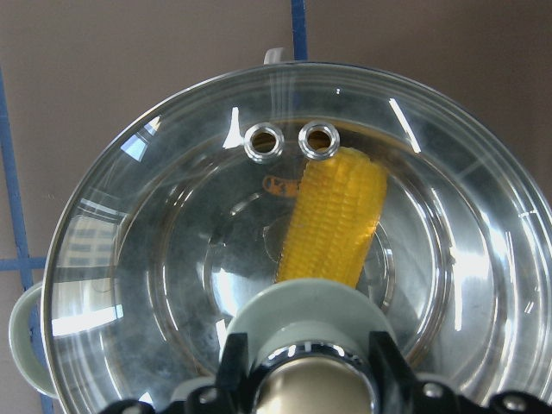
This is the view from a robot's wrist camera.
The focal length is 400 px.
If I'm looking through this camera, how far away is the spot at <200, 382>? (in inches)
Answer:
It's 4.6 in away.
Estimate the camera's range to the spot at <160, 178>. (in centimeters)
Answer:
It's about 20.8 cm away.
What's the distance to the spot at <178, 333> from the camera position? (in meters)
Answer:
I'd estimate 0.260 m.
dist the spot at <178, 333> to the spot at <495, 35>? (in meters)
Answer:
Approximately 0.312 m.
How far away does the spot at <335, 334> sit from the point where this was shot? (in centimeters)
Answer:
I'd estimate 14.1 cm.
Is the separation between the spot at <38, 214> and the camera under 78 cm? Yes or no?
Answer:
Yes
